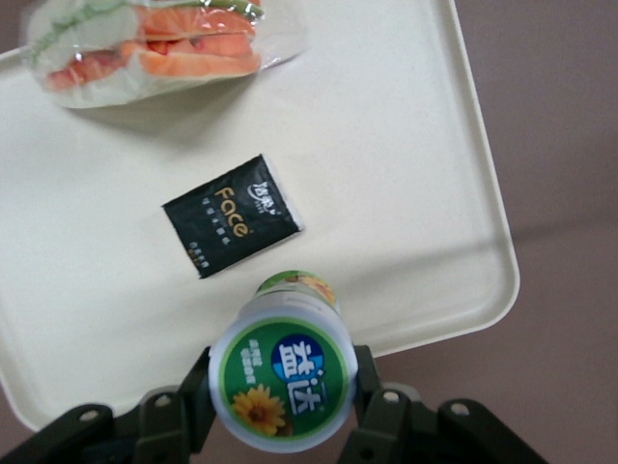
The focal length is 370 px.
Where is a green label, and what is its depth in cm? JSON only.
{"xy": [284, 381], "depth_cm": 12.9}
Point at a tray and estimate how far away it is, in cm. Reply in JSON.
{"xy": [368, 123], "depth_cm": 24.7}
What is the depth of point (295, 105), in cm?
24.8
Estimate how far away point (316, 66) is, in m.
0.244
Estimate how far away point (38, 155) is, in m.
0.262
